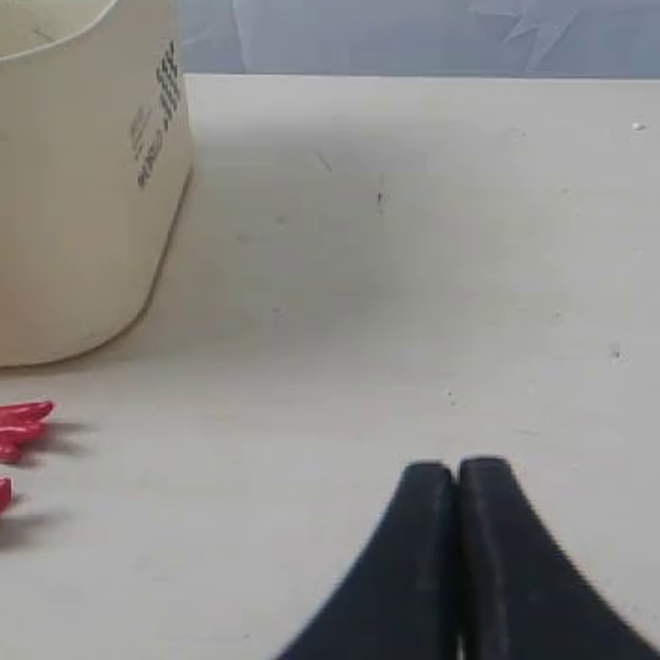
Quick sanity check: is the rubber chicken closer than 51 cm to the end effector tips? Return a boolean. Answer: True
